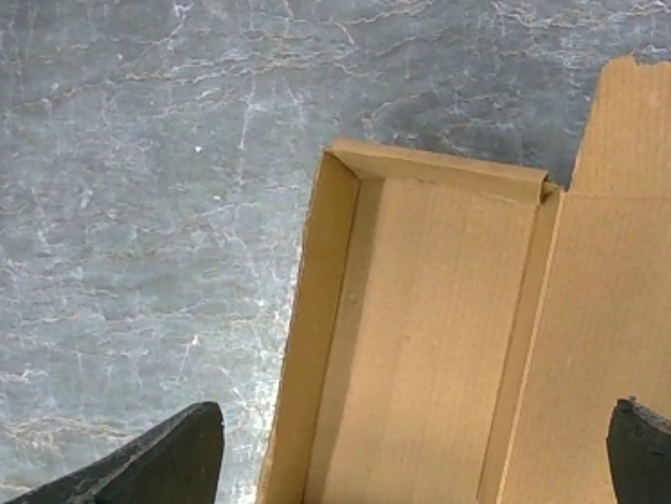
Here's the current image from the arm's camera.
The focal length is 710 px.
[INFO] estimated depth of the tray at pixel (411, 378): 342 millimeters
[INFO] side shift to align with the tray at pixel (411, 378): 2 millimeters to the left
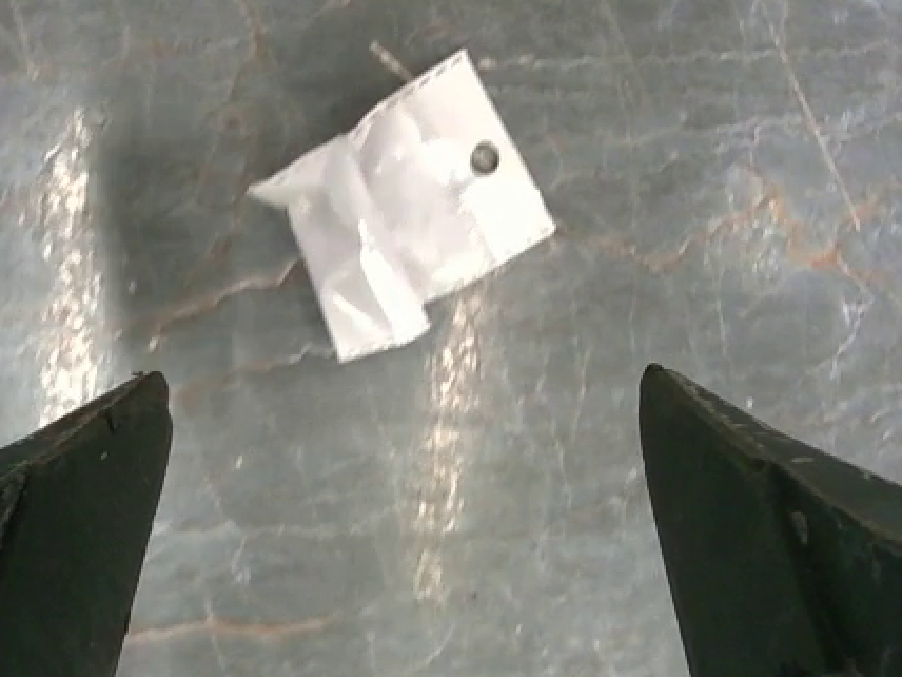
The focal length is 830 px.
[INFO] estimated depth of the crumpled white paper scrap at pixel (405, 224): 198 millimeters
